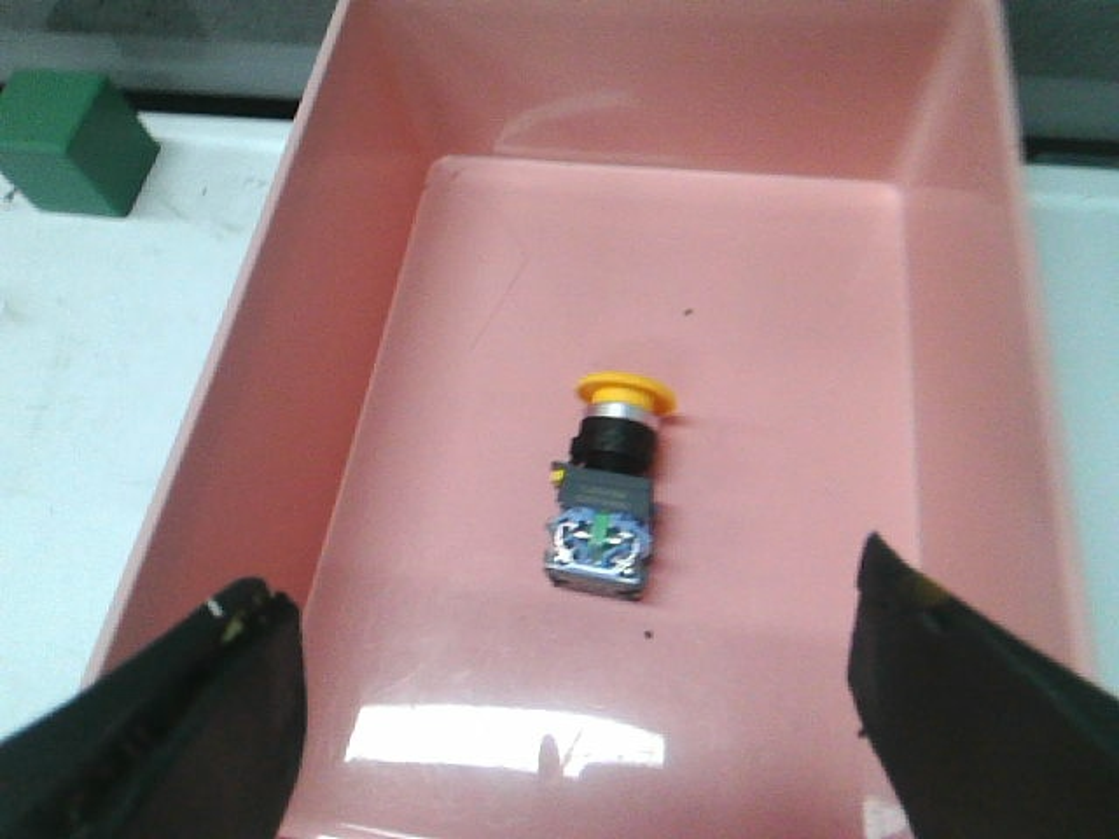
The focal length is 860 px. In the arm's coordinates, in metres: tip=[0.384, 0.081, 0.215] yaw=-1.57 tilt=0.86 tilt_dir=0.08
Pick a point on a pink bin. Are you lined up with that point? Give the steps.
Pink bin: at (752, 201)
Spot straight below the gripper: (629, 773)
Error right in the image: about 0.067 m
Error up in the image: about 0.233 m
Image right, in the arm's axes = (cos(yaw), sin(yaw)) = (cos(-1.57), sin(-1.57)) = (0.001, -1.000)
Image up, in the arm's axes = (-sin(yaw), cos(yaw)) = (1.000, 0.001)
Move = error right * image right + error up * image up = 0.067 * (0.001, -1.000) + 0.233 * (1.000, 0.001) = (0.233, -0.067) m
New position = tip + move = (0.384, 0.081) + (0.233, -0.067) = (0.617, 0.014) m
Length of the move = sqrt(0.233^2 + (-0.067)^2) = 0.242 m
Lined up (within 0.02 m)? 0.242 >= 0.02, so no
